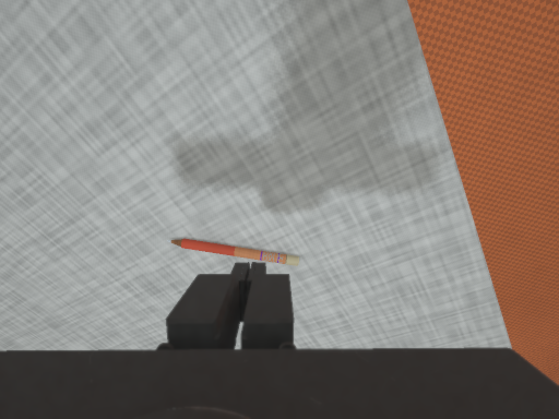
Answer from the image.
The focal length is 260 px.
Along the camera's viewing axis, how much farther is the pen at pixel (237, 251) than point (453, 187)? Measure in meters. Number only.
0.038
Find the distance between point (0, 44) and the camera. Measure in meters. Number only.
0.179
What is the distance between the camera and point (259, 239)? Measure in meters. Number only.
0.243
